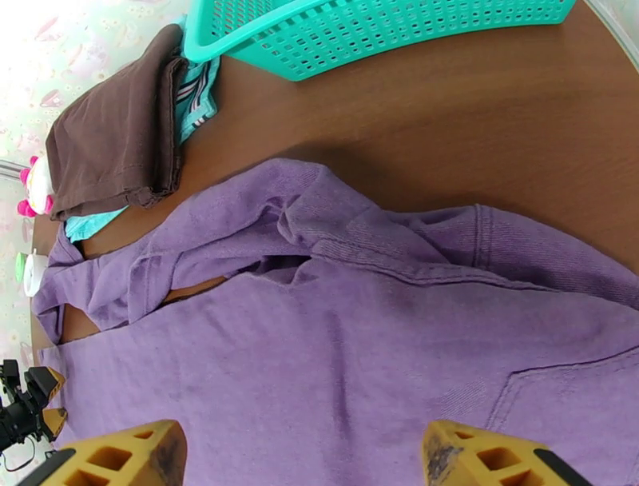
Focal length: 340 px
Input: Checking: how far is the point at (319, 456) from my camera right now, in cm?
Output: approximately 22.4 centimeters
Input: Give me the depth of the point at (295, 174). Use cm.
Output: approximately 23.3 centimeters
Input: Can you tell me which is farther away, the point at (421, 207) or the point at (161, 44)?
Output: the point at (161, 44)
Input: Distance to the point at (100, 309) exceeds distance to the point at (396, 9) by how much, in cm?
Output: approximately 19.5 centimeters
